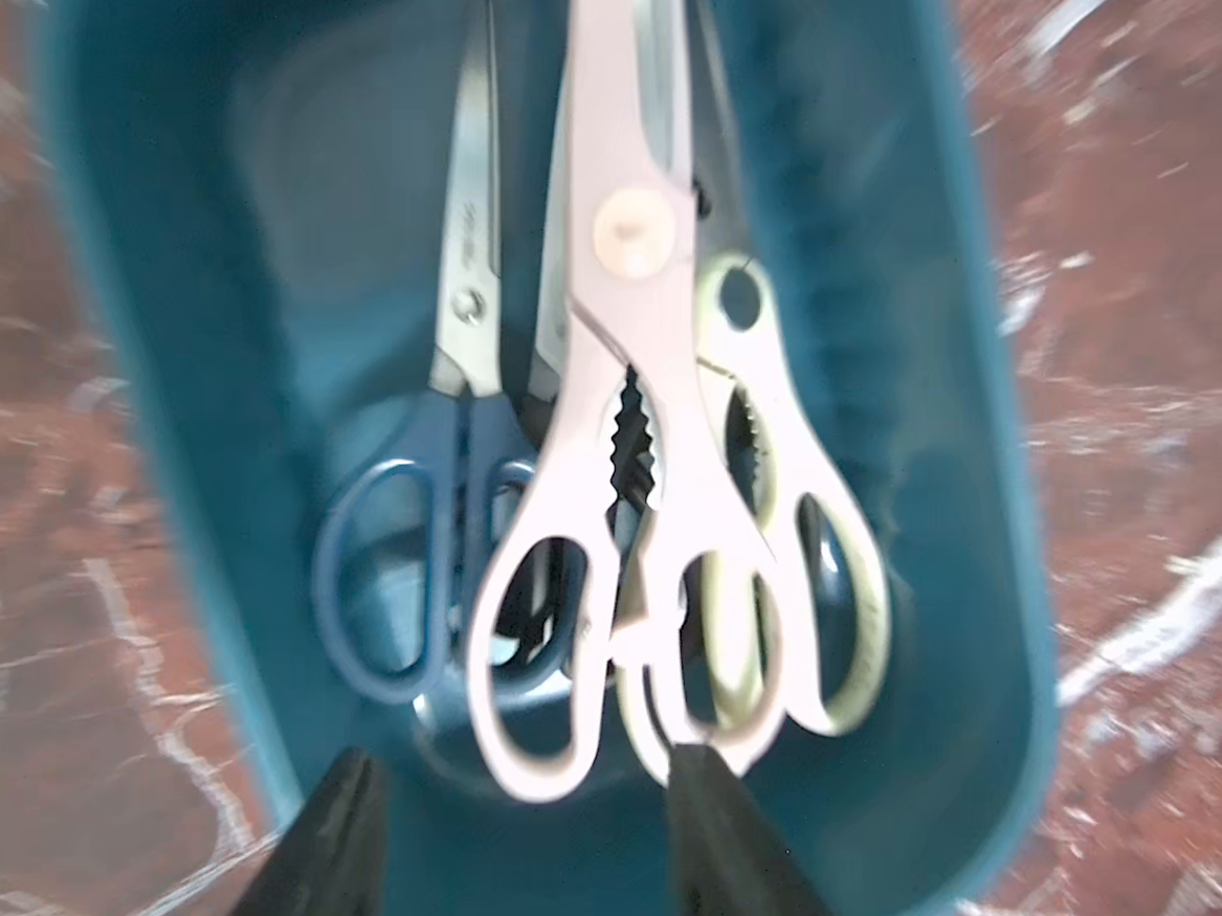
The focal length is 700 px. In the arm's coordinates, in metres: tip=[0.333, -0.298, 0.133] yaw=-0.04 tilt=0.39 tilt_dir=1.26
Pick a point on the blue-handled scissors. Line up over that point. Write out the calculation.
Blue-handled scissors: at (459, 443)
Going straight down, the gripper lands at: (492, 581)
Offset right in the picture ~ -0.007 m
Offset up in the picture ~ 0.029 m
Picture right, in the arm's axes = (cos(yaw), sin(yaw)) = (cos(-0.04), sin(-0.04)) = (0.999, -0.040)
Picture up, in the arm's axes = (-sin(yaw), cos(yaw)) = (0.040, 0.999)
Move = offset right * picture right + offset up * picture up = -0.007 * (0.999, -0.040) + 0.029 * (0.040, 0.999) = (-0.006, 0.029) m
New position = tip + move = (0.333, -0.298) + (-0.006, 0.029) = (0.327, -0.269) m
Length of the move = sqrt((-0.006)**2 + 0.029**2) = 0.030 m
Lined up to begin with (within 0.02 m)? 0.030 >= 0.02, so no
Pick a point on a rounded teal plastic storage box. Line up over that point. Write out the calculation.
Rounded teal plastic storage box: at (249, 32)
Going straight down, the gripper lands at: (492, 581)
Offset right in the picture ~ -0.056 m
Offset up in the picture ~ 0.123 m
Picture right, in the arm's axes = (cos(yaw), sin(yaw)) = (cos(-0.04), sin(-0.04)) = (0.999, -0.040)
Picture up, in the arm's axes = (-sin(yaw), cos(yaw)) = (0.040, 0.999)
Move = offset right * picture right + offset up * picture up = -0.056 * (0.999, -0.040) + 0.123 * (0.040, 0.999) = (-0.051, 0.125) m
New position = tip + move = (0.333, -0.298) + (-0.051, 0.125) = (0.282, -0.173) m
Length of the move = sqrt((-0.051)**2 + 0.125**2) = 0.135 m
Lined up to begin with (within 0.02 m)? 0.135 >= 0.02, so no
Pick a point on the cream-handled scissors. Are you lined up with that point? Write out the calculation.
Cream-handled scissors: at (626, 2)
Going straight down, the gripper lands at: (492, 581)
Offset right in the picture ~ 0.024 m
Offset up in the picture ~ 0.110 m
Picture right, in the arm's axes = (cos(yaw), sin(yaw)) = (cos(-0.04), sin(-0.04)) = (0.999, -0.040)
Picture up, in the arm's axes = (-sin(yaw), cos(yaw)) = (0.040, 0.999)
Move = offset right * picture right + offset up * picture up = 0.024 * (0.999, -0.040) + 0.110 * (0.040, 0.999) = (0.028, 0.109) m
New position = tip + move = (0.333, -0.298) + (0.028, 0.109) = (0.361, -0.189) m
Length of the move = sqrt(0.028**2 + 0.109**2) = 0.113 m
Lined up (within 0.02 m)? 0.113 >= 0.02, so no
